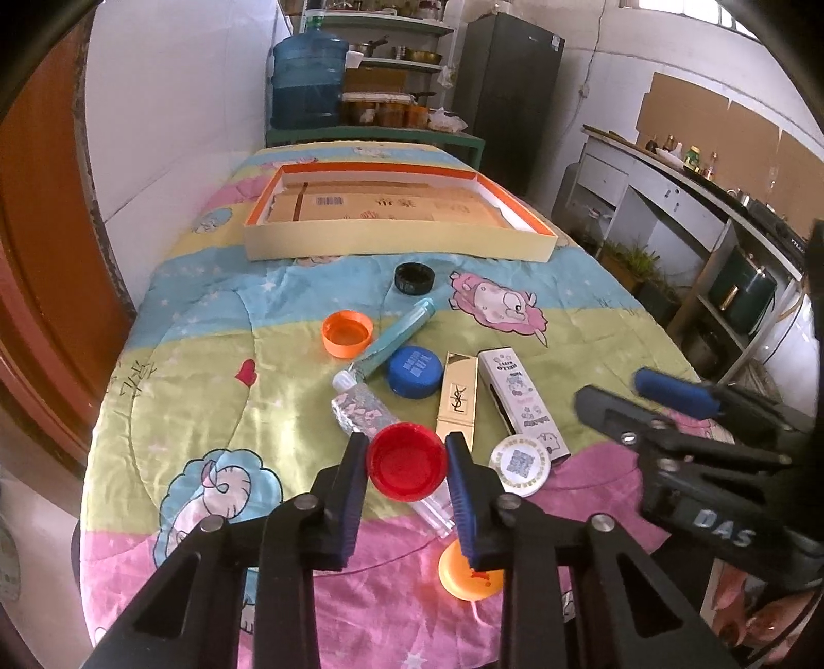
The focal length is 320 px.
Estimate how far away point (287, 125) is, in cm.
81.3
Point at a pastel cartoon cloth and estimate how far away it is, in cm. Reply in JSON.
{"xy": [216, 414], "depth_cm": 14.3}
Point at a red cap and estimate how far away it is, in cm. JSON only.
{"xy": [405, 456], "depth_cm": 11.0}
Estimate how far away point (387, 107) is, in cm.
89.0
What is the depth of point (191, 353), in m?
0.166
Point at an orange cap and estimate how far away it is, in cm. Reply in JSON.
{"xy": [467, 584], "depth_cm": 9.8}
